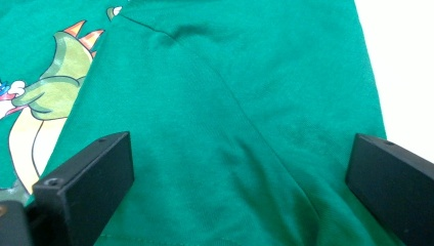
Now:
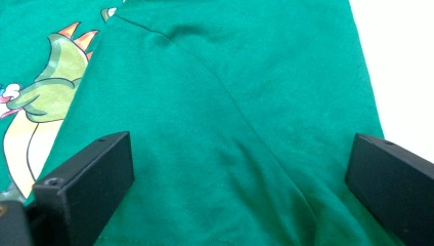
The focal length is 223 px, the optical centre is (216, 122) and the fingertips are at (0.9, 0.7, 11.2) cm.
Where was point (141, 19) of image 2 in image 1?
[145, 18]
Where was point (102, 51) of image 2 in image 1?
[107, 50]
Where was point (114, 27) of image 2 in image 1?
[118, 26]
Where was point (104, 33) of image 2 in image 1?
[109, 32]
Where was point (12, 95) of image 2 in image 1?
[17, 92]
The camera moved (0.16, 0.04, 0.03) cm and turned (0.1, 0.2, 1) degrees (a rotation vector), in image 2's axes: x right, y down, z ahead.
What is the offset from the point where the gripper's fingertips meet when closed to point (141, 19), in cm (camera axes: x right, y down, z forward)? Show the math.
Same point in image 1: (145, 18)
Lens distortion: small
Without the rotation = (145, 18) rotated by (-0.1, -0.2, -1) degrees = (142, 20)
Disparity in x = 142 - 141 = 1 px, too small to triangulate
Depth ≈ 13.7 cm
Right of the camera = (x - centre x) × depth / focal length = (141 - 216) × 13.7 / 223 = -4.6 cm
Down from the camera = (y - centre y) × depth / focal length = (19 - 122) × 13.7 / 223 = -6.3 cm
Offset = (right, down, depth) - fingertips = (-4.6, -6.3, 13.7) - (0.9, 0.7, 11.2) = (-5.5, -7.0, 2.5) cm
If I closed now, would that point be between the fingertips? no
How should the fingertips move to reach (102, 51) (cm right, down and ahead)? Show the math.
Same point in image 1: (107, 50)
Lens distortion: small
Without the rotation = (107, 50) rotated by (-0.1, -0.2, -1) degrees = (105, 52)
Disparity in x = 105 - 102 = 3 px, too small to triangulate
Depth ≈ 12.8 cm
Right of the camera = (x - centre x) × depth / focal length = (102 - 216) × 12.8 / 223 = -6.5 cm
Down from the camera = (y - centre y) × depth / focal length = (51 - 122) × 12.8 / 223 = -4.1 cm
Offset = (right, down, depth) - fingertips = (-6.5, -4.1, 12.8) - (0.9, 0.7, 11.2) = (-7.4, -4.8, 1.6) cm
If I closed now, would that point be between the fingertips? no
